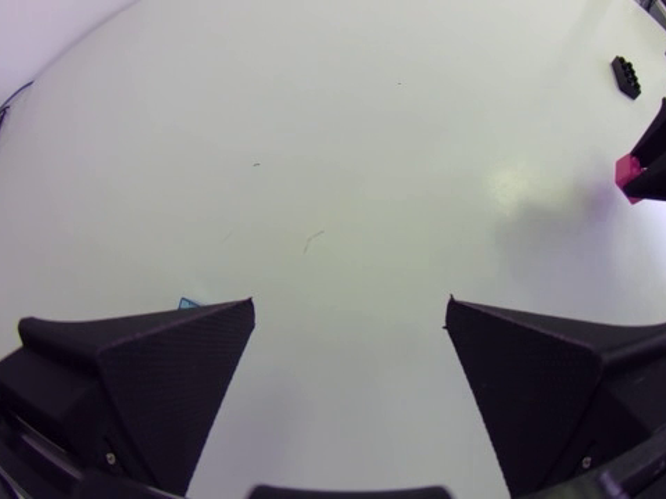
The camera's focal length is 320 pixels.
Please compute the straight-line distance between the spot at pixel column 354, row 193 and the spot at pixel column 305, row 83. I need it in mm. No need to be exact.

That's roughly 120 mm.

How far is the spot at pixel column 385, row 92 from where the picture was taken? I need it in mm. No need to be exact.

The camera is 249 mm from the spot at pixel column 385, row 92.

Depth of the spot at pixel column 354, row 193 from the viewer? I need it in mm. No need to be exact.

228 mm, roughly.

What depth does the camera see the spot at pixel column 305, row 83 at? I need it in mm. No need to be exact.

Depth: 258 mm.

